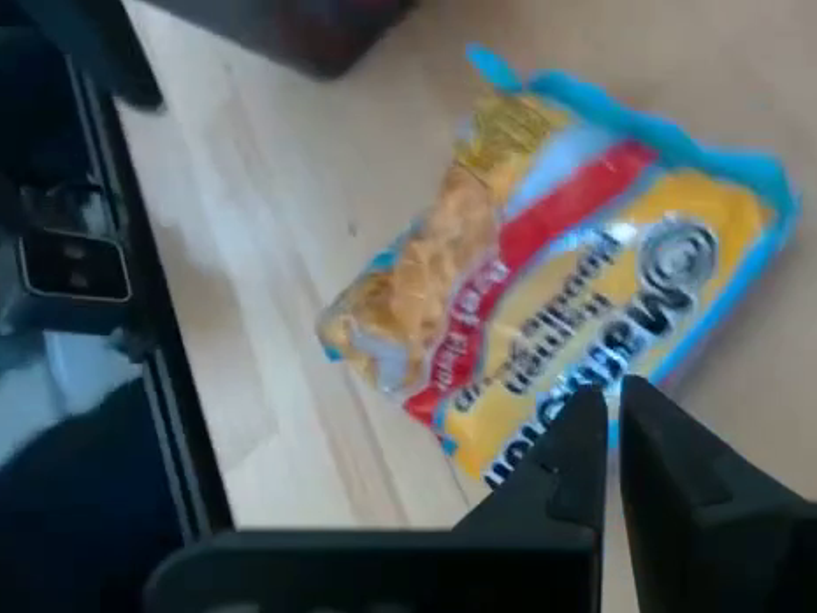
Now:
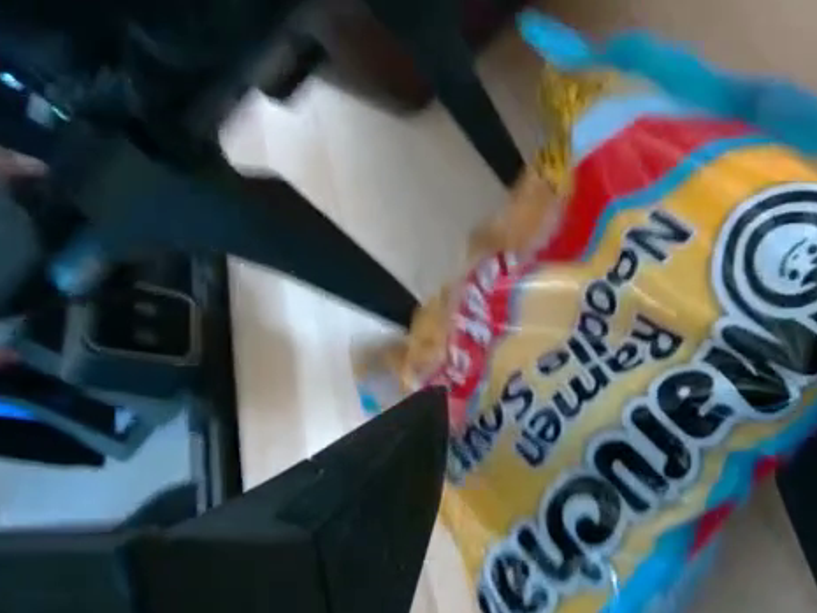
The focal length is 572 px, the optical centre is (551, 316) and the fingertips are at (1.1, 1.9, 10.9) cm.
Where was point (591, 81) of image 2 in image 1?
[525, 104]
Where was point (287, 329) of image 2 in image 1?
[220, 262]
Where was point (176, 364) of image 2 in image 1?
[114, 305]
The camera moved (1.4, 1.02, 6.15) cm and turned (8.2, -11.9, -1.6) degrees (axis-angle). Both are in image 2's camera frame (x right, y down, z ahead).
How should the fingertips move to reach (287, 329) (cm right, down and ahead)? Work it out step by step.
In image 1: (220, 262)
Lens distortion: small
Corrected for the turn = (220, 262) rotated by (-8.2, 11.9, 1.6) degrees = (365, 339)
Disparity in x = 365 - 287 = 78 px
Pixels from centre = 365 - 551 = -186 px
Depth = (focal length · move right - pixels from centre · move ahead) / disparity = (572 · 1.4 - (-186) · 6.15) / 78 = (800.8 - (-1143.9)) / 78 = 1944.7 / 78 = 24.9 cm
Right of the camera = (x - centre x) · depth / focal length = (287 - 551) · 24.9 / 572 = -11.5 cm
Down from the camera = (y - centre y) · depth / focal length = (329 - 316) · 24.9 / 572 = 0.6 cm
From the fingertips = (right, down, depth) - fingertips = (-11.5, 0.6, 24.9) - (1.1, 1.9, 10.9) = (-12.6, -1.3, 14.0) cm
Between the fingers? no
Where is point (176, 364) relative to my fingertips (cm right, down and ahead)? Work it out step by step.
In image 1: (114, 305)
Lens distortion: small
Corrected for the turn = (114, 305) rotated by (-8.2, 11.9, 1.6) degrees = (276, 375)
Disparity in x = 276 - 176 = 100 px
Pixels from centre = 276 - 551 = -275 px
Depth = (focal length · move right - pixels from centre · move ahead) / disparity = (572 · 1.4 - (-275) · 6.15) / 100 = (800.8 - (-1691.25)) / 100 = 2492.05 / 100 = 24.9 cm
Right of the camera ≈ -16.5 cm
Down from the camera ≈ 2.1 cm
From the fingertips = (right, down, depth) - fingertips = (-16.5, 2.1, 24.9) - (1.1, 1.9, 10.9) = (-17.6, 0.2, 14.0) cm
Between the fingers? no
